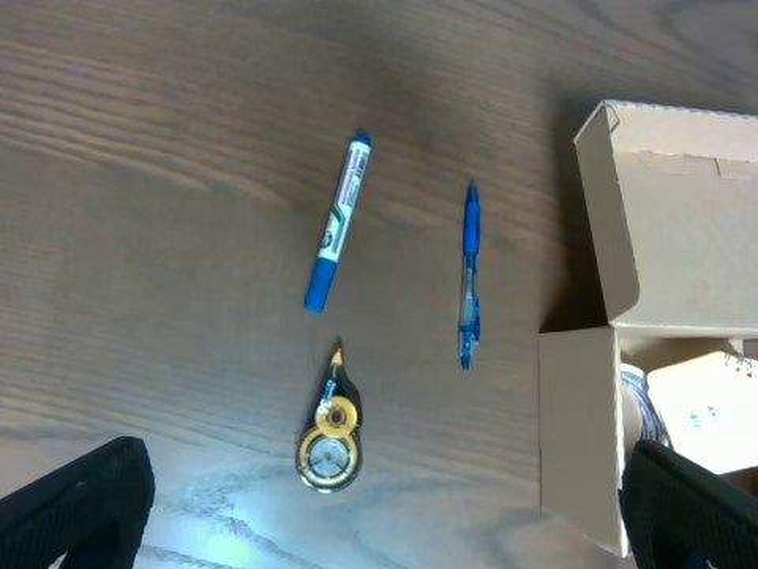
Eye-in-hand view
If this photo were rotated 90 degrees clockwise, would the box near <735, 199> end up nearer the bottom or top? bottom
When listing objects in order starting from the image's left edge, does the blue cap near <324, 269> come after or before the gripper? before
